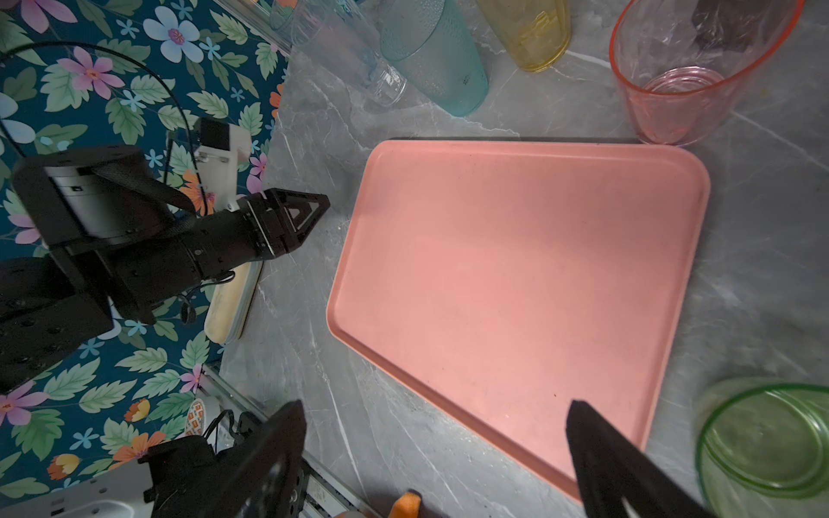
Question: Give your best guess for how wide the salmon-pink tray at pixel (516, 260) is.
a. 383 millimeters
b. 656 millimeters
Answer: a

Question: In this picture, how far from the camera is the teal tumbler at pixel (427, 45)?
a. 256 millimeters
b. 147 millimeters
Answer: a

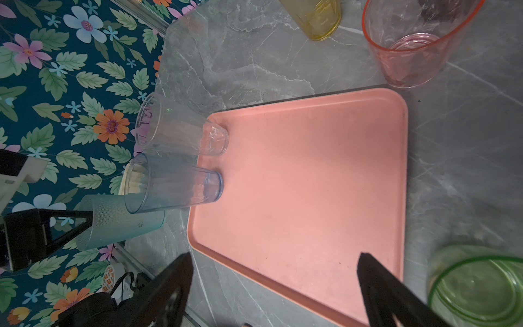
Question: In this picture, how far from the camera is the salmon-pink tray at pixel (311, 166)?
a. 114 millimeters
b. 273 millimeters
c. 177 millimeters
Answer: b

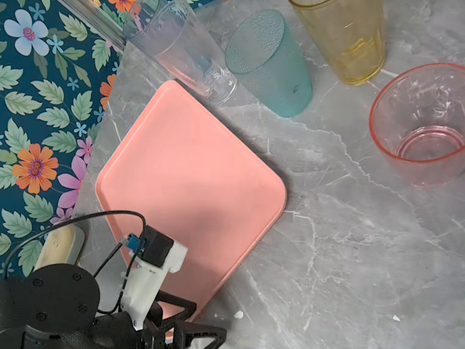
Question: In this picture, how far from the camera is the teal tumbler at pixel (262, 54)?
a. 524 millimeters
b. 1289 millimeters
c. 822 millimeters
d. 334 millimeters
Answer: d

